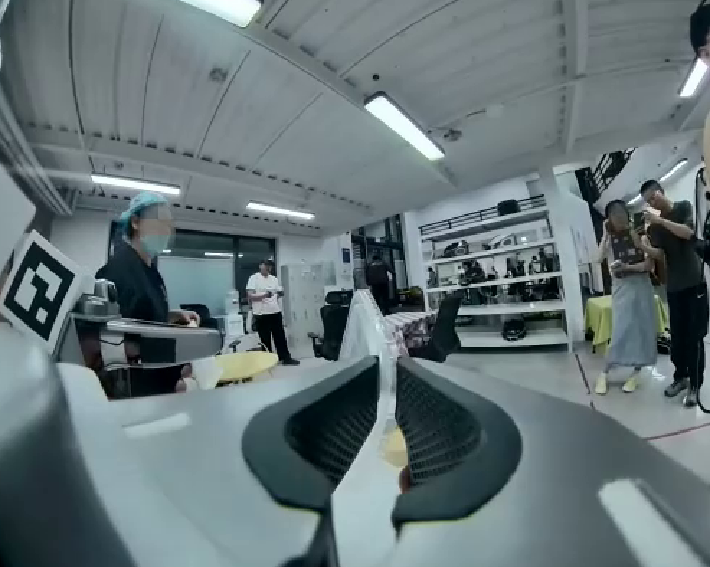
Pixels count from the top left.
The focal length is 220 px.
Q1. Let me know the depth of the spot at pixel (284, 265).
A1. About 4.98m.

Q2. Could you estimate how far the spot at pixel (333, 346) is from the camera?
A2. About 2.52m.

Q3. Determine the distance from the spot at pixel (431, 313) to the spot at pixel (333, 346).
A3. About 1.21m.

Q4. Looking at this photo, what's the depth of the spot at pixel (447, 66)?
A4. About 1.22m.

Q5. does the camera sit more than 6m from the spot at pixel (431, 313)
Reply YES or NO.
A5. NO.

